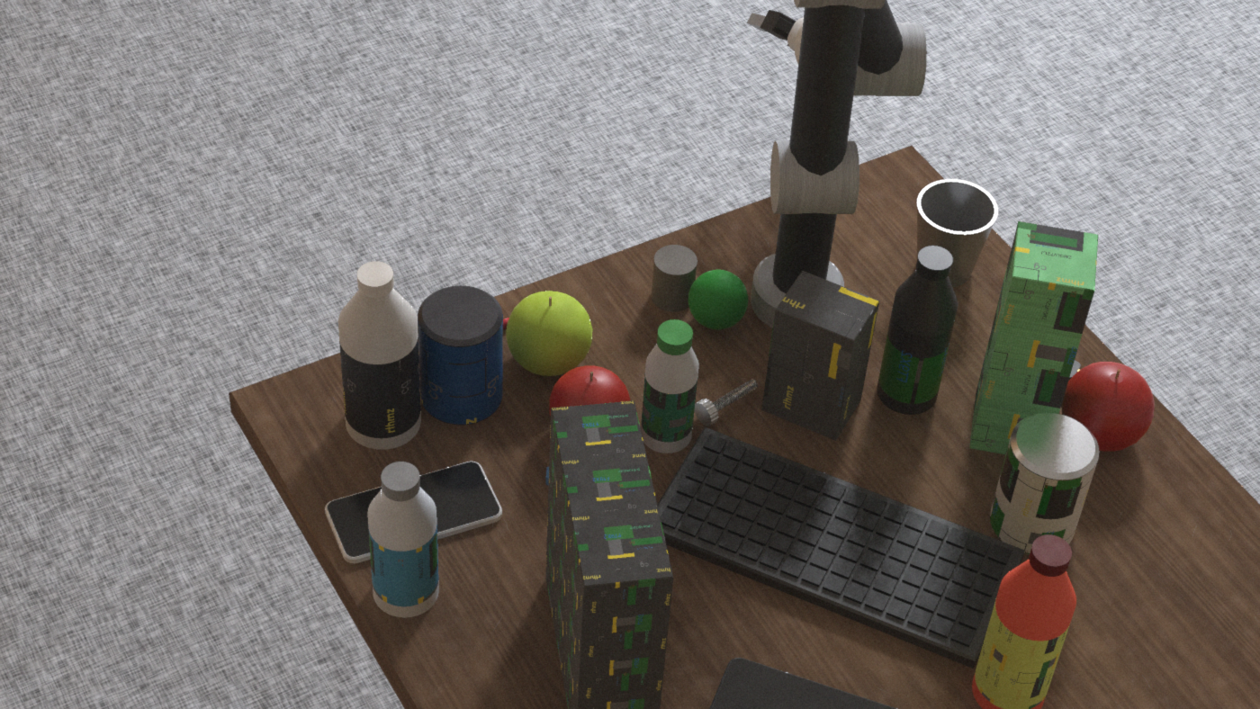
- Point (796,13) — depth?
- 3.32 m
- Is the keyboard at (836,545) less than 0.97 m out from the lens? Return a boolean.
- False
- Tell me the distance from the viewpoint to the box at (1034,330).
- 1.79 m
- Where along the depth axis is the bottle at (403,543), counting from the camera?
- 1.68 m
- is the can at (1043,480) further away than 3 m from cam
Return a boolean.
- False
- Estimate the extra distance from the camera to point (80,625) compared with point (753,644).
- 0.71 m
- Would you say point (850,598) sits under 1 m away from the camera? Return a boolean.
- False
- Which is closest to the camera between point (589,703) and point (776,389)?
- Point (589,703)
